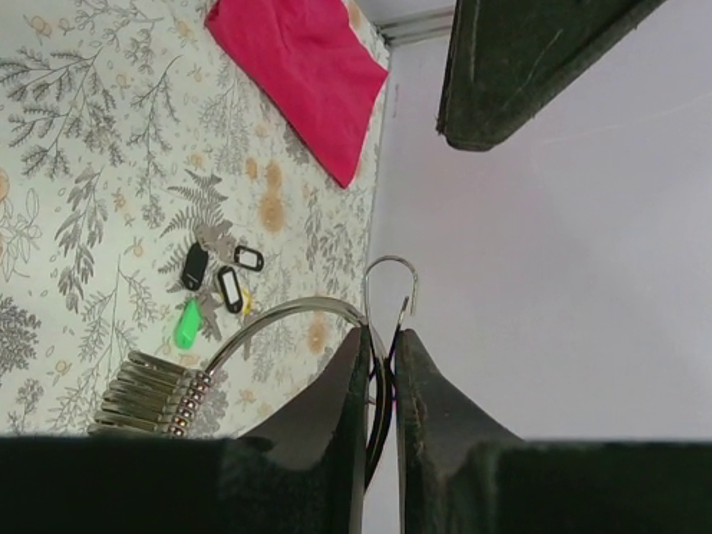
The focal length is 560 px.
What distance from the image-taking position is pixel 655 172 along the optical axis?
0.70m

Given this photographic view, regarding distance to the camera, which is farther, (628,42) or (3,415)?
(628,42)

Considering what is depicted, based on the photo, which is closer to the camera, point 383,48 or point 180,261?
point 180,261

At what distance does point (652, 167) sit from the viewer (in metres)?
0.70

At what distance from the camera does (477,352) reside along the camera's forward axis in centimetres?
74.4

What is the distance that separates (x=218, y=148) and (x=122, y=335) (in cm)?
20.2

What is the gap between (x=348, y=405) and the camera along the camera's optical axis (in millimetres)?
92

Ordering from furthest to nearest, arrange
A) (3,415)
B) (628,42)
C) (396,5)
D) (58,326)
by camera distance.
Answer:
(396,5)
(628,42)
(58,326)
(3,415)

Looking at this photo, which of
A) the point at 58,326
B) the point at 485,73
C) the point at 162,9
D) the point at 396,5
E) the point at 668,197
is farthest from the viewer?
the point at 396,5

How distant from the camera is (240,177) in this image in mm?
576

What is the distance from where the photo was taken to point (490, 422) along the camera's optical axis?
0.08 m

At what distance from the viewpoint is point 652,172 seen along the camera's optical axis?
70.0 centimetres

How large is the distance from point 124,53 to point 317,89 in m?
0.26

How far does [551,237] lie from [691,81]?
272mm

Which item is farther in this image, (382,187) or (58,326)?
(382,187)

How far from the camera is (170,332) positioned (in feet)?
1.61

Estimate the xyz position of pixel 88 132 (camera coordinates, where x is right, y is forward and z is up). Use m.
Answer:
(-0.197, 0.423, 0.099)

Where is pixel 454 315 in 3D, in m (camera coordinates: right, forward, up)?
(0.136, 0.773, -0.066)

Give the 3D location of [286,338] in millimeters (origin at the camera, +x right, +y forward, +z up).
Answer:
(-78, 644, -81)

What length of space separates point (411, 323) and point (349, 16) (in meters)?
0.44

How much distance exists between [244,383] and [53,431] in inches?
8.10

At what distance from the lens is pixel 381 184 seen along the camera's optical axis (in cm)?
89.0

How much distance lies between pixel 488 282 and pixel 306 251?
257mm
